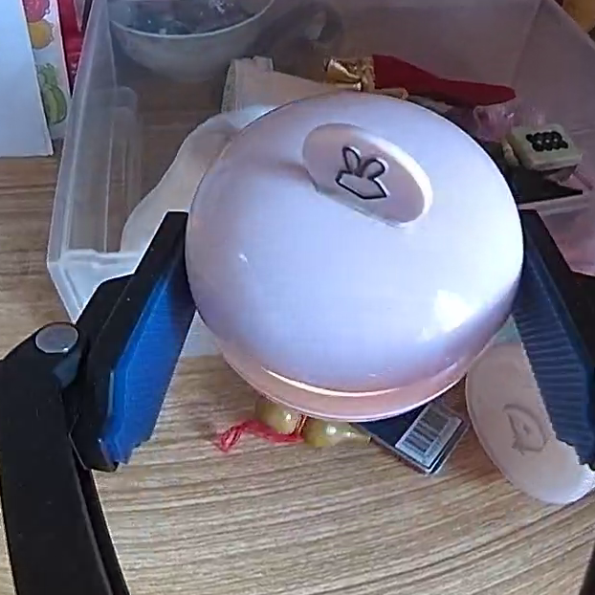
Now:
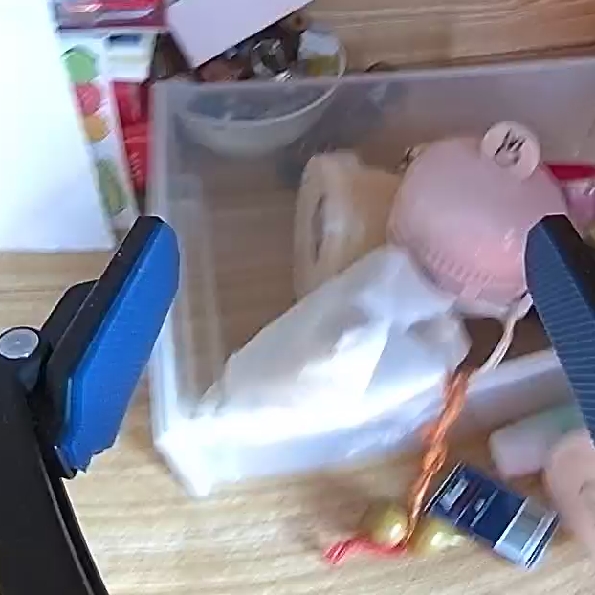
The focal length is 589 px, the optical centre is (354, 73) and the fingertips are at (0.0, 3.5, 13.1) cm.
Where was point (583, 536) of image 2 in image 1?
[496, 454]
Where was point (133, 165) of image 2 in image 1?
[72, 72]
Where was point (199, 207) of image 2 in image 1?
[131, 117]
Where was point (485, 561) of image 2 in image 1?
[385, 463]
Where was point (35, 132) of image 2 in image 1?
out of view
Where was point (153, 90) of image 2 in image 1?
out of view
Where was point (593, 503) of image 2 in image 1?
[516, 426]
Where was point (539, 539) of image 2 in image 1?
[443, 444]
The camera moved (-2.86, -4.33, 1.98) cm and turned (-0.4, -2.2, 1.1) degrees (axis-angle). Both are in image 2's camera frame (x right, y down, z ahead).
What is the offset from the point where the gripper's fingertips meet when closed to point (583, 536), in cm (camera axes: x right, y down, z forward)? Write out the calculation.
Same point in image 1: (496, 454)
Lens distortion: too large to triangulate
Estimated depth ≈ 15.9 cm
Right of the camera ≈ 8.7 cm
Down from the camera ≈ 17.6 cm
Offset = (right, down, depth) - fingertips = (8.7, 17.6, 15.9) - (0.0, 3.5, 13.1) = (8.7, 14.1, 2.8) cm
Between the fingers? no
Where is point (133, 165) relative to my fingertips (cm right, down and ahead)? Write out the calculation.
Same point in image 1: (72, 72)
Lens distortion: noticeable, but triangulation still works here
Without the rotation = (72, 72) rotated by (0.4, 2.2, -1.1) degrees = (99, 73)
Parallax in y = 73 - 165 = -92 px
Pixels from centre = 73 - 73 = 0 px
Depth = (focal length · move down - pixels from centre · move ahead) / parallax = (589 · (-4.33) - 0 · 1.98) / (-92) = (-2550.37 - 0) / (-92) = -2550.37 / (-92) = 27.7 cm
Right of the camera ≈ -11.0 cm
Down from the camera ≈ 4.6 cm
Offset = (right, down, depth) - fingertips = (-11.0, 4.6, 27.7) - (0.0, 3.5, 13.1) = (-11.0, 1.1, 14.6) cm
Between the fingers? no
